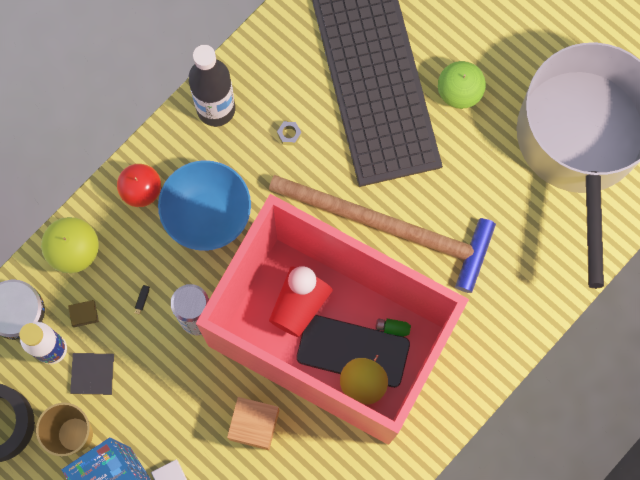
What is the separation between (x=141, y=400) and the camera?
1958 mm

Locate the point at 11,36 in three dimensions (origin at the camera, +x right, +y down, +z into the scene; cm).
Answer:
(-69.6, -45.9, 303.2)

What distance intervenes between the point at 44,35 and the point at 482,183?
4.520 feet

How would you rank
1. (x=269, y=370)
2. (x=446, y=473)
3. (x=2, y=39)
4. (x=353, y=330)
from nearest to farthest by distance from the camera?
(x=269, y=370) < (x=353, y=330) < (x=446, y=473) < (x=2, y=39)

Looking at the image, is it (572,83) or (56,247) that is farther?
(572,83)

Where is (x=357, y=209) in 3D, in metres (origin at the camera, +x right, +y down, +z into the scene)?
(0.056, -0.045, 1.995)

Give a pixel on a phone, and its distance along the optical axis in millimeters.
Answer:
[350, 344], 1966 millimeters

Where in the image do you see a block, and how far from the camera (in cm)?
(83, 313), 196.8 cm

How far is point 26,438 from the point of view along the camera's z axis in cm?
191.7

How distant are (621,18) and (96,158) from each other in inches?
51.82

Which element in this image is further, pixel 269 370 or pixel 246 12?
pixel 246 12

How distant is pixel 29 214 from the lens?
2.944 m

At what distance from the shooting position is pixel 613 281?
2.919 m

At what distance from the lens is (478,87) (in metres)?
2.003

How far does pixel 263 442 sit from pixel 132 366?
0.234m

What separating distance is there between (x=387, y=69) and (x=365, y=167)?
160 mm

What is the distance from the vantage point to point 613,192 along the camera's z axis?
79.90 inches

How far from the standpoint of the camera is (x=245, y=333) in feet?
6.486

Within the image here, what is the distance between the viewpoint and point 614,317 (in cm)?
290.2
